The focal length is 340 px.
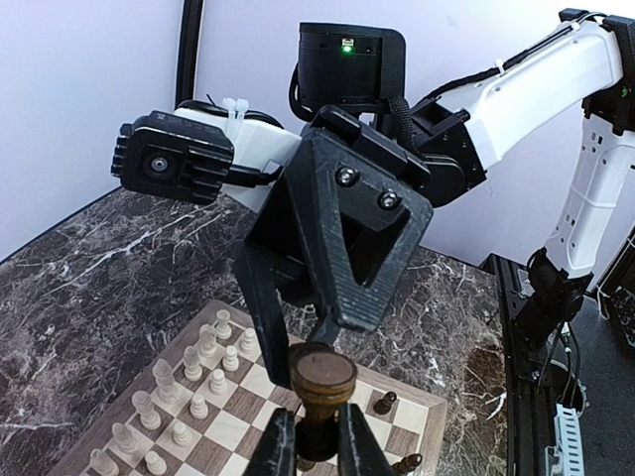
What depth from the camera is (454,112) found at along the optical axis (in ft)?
0.74

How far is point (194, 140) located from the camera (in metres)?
0.14

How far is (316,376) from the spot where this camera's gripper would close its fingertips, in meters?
0.03

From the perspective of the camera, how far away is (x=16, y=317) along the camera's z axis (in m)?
0.30

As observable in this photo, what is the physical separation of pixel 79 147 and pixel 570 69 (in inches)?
26.45

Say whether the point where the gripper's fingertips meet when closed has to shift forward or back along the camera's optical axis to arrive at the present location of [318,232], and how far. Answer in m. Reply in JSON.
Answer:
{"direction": "forward", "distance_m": 0.020}

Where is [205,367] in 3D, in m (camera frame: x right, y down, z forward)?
(-0.099, 0.123, 0.303)

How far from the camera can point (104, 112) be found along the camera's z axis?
508 millimetres

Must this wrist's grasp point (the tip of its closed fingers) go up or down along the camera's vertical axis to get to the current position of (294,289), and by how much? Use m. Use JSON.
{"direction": "up", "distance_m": 0.029}

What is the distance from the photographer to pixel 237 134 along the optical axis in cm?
15.6

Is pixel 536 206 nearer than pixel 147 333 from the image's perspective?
No

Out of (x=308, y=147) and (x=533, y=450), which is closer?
(x=308, y=147)

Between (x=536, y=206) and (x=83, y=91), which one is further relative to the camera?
(x=536, y=206)

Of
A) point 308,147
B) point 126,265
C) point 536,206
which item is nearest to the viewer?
point 308,147

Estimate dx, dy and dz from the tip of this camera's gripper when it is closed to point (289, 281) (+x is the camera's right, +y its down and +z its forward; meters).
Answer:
(-0.012, -0.033, 0.076)

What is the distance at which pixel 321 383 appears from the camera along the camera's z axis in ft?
0.25

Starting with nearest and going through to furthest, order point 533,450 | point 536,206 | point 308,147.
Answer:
point 308,147
point 533,450
point 536,206

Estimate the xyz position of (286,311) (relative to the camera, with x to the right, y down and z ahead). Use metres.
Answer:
(-0.028, 0.090, 0.417)

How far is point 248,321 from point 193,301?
86mm

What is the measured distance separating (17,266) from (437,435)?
57.3 centimetres

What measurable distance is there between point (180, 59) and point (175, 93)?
0.08 metres

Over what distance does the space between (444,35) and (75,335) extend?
27.06 inches

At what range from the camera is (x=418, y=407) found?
0.30m

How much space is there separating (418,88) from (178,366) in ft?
1.82

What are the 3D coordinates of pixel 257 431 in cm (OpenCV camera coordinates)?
(-4.4, 16.6, 26.0)

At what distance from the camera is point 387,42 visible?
0.18 metres

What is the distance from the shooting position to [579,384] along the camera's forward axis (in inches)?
14.33
